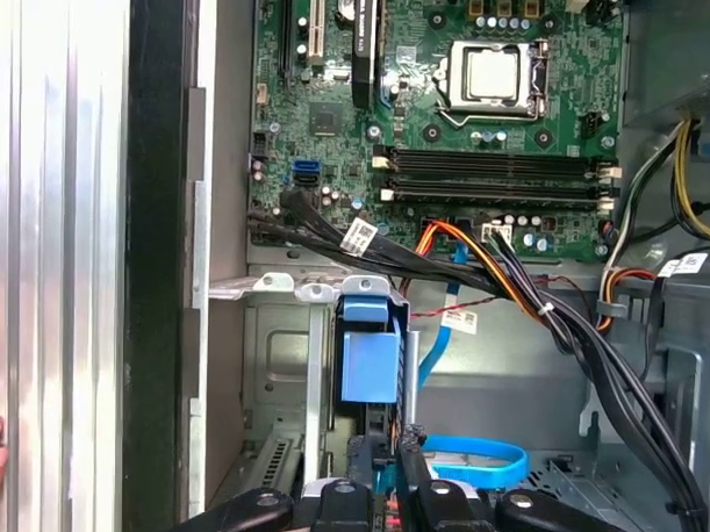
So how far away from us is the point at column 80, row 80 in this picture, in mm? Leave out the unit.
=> 327
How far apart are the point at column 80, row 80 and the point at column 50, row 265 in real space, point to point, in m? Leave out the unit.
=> 0.134
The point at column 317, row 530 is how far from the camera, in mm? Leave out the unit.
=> 90
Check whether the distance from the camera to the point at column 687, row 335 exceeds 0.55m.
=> Nope.
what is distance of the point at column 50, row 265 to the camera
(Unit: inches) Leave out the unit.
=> 13.0
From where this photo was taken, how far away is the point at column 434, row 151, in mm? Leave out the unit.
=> 302
